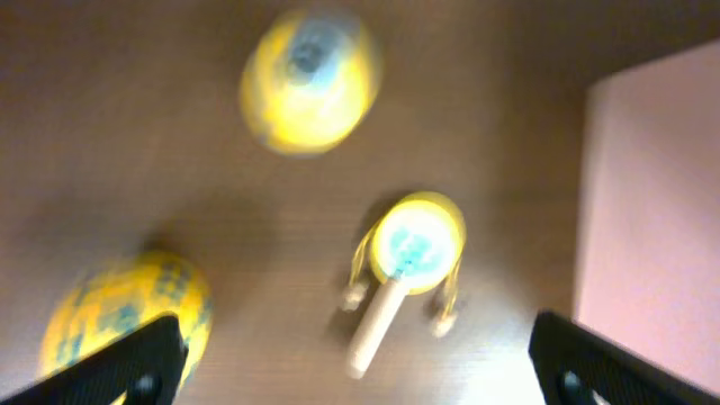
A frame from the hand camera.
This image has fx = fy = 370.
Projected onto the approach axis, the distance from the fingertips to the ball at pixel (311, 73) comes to 8.5 cm.
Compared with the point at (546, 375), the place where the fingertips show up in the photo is higher.
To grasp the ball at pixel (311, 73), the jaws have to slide left.
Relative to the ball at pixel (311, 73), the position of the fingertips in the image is lower.
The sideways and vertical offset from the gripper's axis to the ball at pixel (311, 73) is 1.9 cm left and 5.4 cm up.
